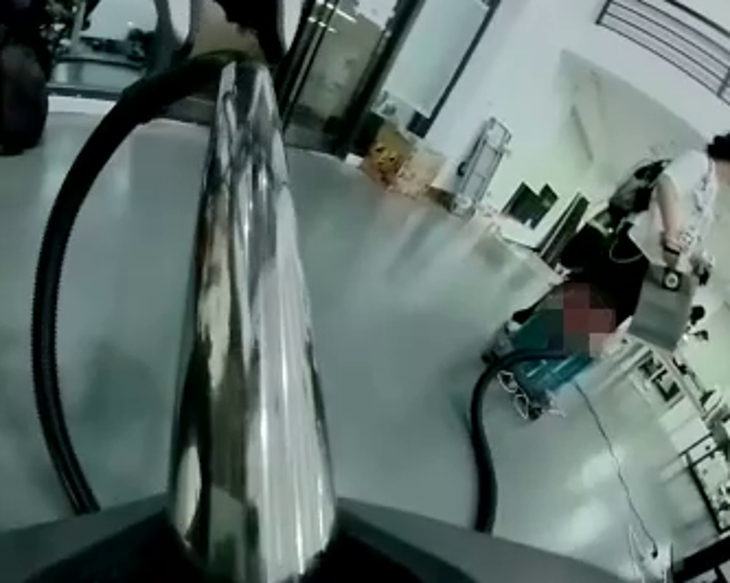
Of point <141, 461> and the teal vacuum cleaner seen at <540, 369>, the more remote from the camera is the teal vacuum cleaner seen at <540, 369>.
